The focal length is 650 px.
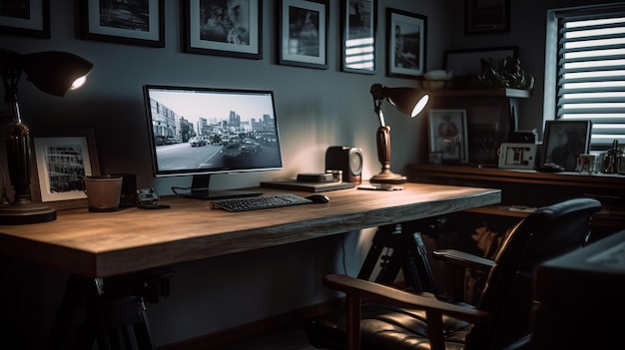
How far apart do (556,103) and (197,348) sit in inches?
102

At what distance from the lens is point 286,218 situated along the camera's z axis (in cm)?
213

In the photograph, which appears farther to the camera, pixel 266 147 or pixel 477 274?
pixel 477 274

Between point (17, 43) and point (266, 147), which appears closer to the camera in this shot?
point (17, 43)

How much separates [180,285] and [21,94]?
1.05 metres

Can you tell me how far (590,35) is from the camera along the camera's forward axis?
382 centimetres

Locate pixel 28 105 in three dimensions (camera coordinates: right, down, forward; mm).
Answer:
(-1035, -255, 2369)

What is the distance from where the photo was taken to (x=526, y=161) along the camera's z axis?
12.1 feet

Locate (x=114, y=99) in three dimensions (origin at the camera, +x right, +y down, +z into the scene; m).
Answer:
(-0.79, -0.30, 2.61)

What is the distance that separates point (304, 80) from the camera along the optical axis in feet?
11.1

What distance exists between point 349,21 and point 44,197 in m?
1.99

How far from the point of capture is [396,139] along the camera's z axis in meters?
4.02

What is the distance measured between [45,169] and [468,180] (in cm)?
244

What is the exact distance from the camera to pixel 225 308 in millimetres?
3064

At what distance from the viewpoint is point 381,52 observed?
12.7ft

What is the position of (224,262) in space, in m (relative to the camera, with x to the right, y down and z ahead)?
(-0.41, 0.41, 3.04)

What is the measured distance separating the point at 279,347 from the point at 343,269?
0.75 metres

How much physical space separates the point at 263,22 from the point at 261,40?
0.33 ft

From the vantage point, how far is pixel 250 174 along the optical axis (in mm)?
3139

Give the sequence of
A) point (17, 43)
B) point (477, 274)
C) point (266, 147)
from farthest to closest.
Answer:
point (477, 274), point (266, 147), point (17, 43)

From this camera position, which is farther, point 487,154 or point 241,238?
point 487,154

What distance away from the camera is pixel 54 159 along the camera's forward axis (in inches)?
92.0

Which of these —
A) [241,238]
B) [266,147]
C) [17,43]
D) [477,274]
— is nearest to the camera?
[241,238]
